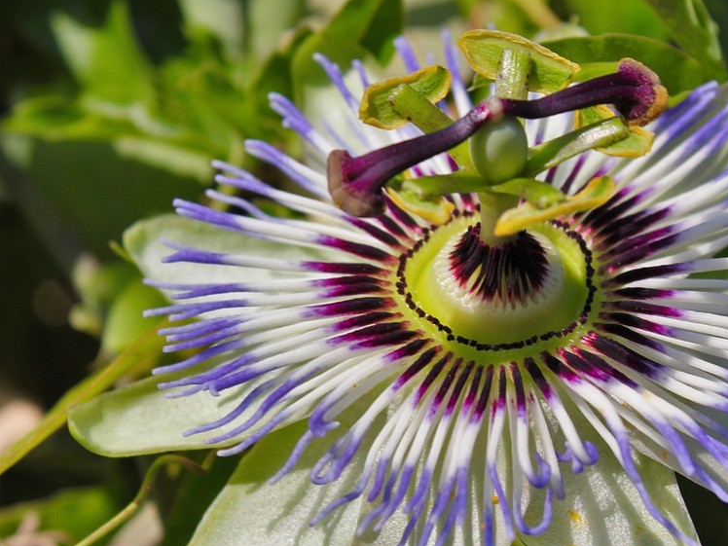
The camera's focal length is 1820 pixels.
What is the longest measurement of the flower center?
0.7 in
